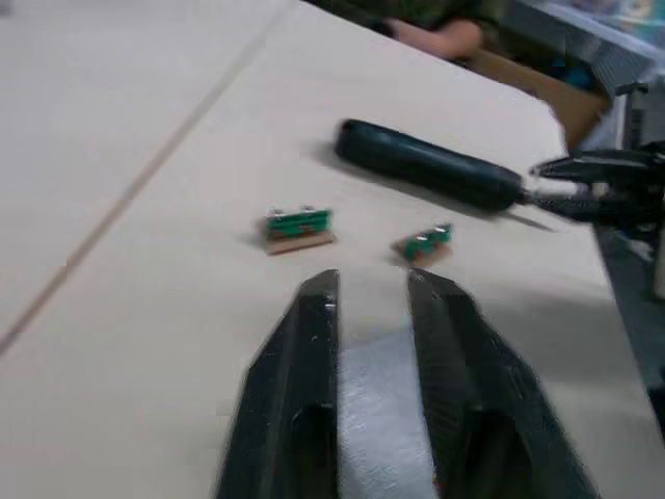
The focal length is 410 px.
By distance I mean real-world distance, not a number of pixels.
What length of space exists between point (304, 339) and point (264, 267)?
195mm

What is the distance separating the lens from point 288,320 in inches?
3.02

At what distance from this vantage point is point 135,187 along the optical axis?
0.271 m

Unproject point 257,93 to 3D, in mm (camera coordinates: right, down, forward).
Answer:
(-71, -143, 375)

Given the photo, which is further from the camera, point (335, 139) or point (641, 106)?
point (335, 139)

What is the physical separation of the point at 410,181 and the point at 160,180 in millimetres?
200

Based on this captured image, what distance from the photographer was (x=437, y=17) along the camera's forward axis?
89.6 cm

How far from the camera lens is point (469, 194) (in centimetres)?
35.1

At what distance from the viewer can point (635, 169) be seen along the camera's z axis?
0.218 metres

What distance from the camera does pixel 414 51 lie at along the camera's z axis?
526 mm

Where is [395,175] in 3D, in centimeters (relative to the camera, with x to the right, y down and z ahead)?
(5.2, -6.3, 34.9)

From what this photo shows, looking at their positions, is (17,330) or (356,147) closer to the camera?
(17,330)

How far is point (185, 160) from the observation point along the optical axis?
0.298 m

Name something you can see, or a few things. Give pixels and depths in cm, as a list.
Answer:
- screwdriver (429, 167): 33.9 cm

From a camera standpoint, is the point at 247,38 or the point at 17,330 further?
the point at 247,38

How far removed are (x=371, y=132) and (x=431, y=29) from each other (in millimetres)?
722

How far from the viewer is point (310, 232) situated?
281mm

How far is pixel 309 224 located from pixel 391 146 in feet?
0.364
